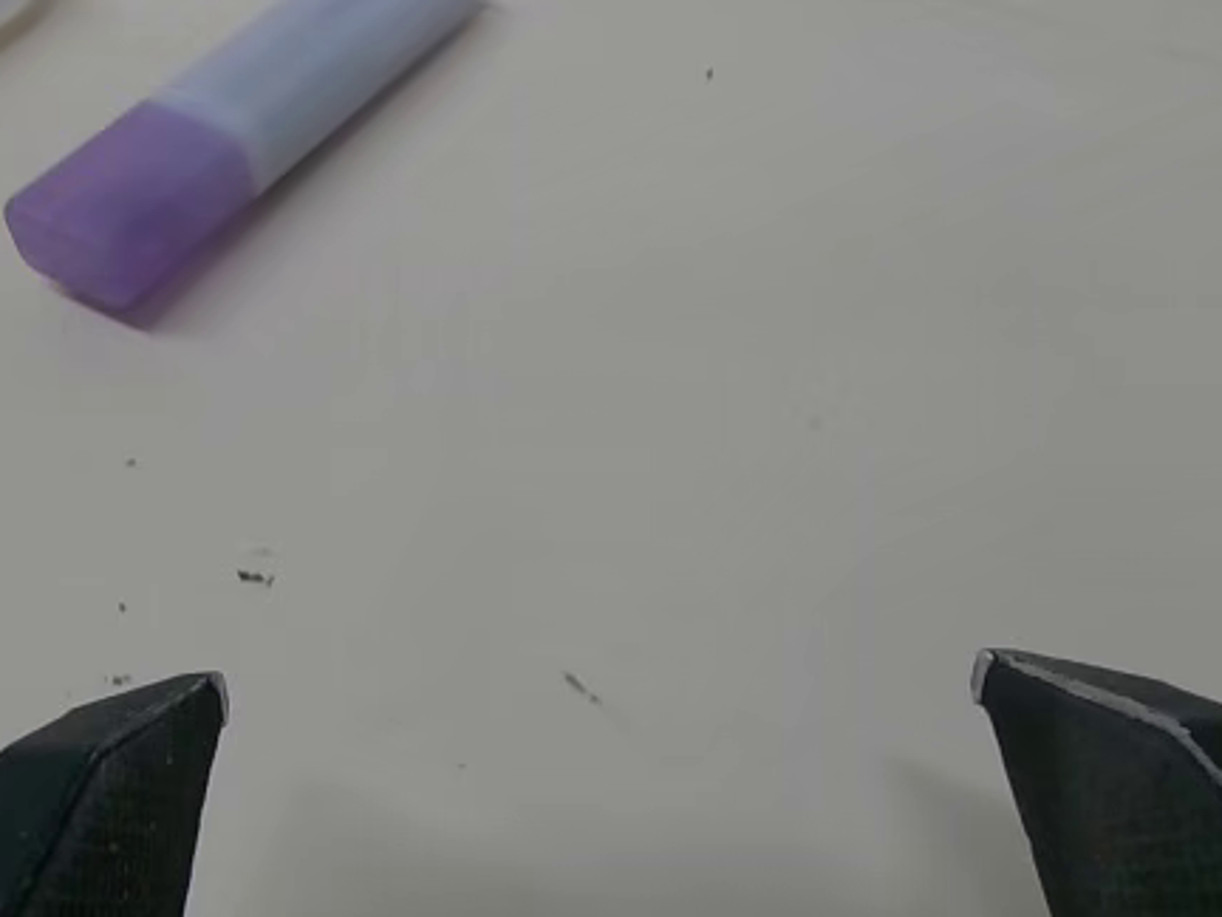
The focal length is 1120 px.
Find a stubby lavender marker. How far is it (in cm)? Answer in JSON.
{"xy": [131, 202], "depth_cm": 17.7}
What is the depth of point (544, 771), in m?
0.13
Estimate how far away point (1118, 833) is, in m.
0.08
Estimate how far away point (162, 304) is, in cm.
18.5
